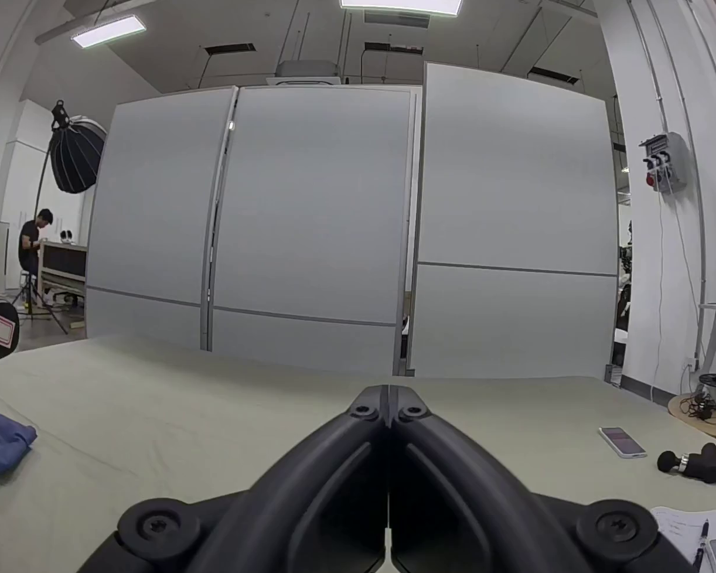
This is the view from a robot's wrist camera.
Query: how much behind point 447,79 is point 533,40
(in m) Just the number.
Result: 2.82
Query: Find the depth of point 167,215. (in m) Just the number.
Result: 1.65
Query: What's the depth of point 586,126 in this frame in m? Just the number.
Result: 1.49
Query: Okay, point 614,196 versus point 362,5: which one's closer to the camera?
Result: point 614,196
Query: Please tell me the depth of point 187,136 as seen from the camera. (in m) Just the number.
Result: 1.63
